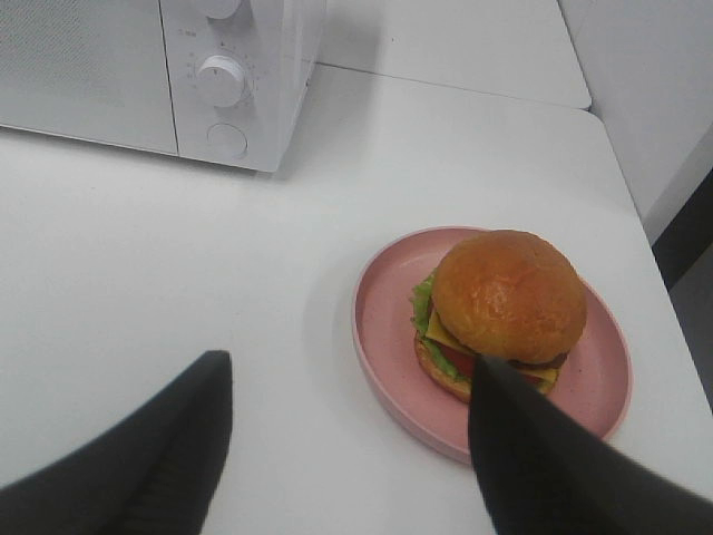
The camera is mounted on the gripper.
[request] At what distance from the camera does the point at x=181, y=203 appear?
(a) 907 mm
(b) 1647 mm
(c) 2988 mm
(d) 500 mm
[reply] d
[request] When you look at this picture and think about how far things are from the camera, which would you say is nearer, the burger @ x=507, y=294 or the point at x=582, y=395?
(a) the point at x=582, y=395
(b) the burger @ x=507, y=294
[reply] b
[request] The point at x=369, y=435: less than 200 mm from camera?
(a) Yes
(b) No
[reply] b
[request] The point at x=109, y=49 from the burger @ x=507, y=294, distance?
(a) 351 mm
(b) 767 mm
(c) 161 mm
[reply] a
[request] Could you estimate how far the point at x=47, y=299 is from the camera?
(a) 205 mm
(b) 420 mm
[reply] b
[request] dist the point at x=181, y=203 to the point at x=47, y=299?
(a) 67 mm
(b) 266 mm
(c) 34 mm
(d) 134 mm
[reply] d
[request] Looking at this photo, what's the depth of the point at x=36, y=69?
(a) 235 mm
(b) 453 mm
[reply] b
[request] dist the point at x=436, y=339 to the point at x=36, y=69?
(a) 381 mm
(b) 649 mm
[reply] a
